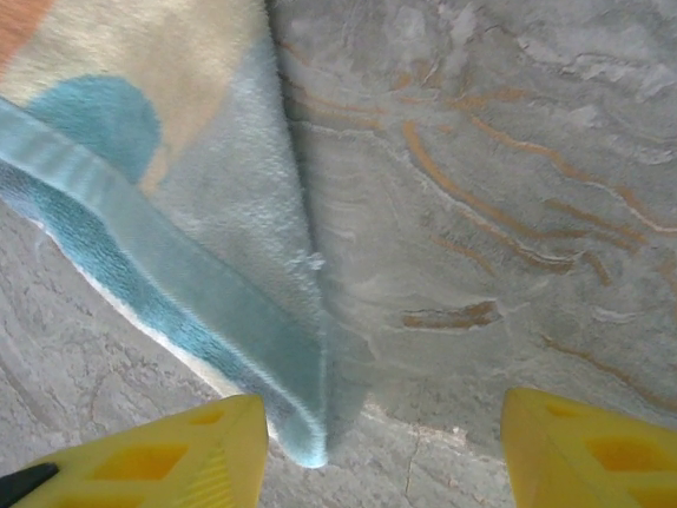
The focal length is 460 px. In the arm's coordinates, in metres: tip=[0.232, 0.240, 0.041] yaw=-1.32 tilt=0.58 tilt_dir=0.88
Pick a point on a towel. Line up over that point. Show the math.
Towel: pixel (148, 156)
Where the gripper would land: (419, 379)
Error right in the picture ≈ -0.068 m
Error up in the picture ≈ 0.060 m
Picture right, in the arm's axes = (cos(yaw), sin(yaw)) = (cos(-1.32), sin(-1.32)) = (0.248, -0.969)
Picture up, in the arm's axes = (-sin(yaw), cos(yaw)) = (0.969, 0.248)
Move = error right × picture right + error up × picture up = -0.068 × (0.248, -0.969) + 0.060 × (0.969, 0.248) = (0.041, 0.081) m
Target = tip + move = (0.232, 0.240) + (0.041, 0.081) = (0.273, 0.321) m
Length of the move = √(0.041² + 0.081²) = 0.091 m
Already lined up (within 0.02 m)? 0.091 ≥ 0.02, so no
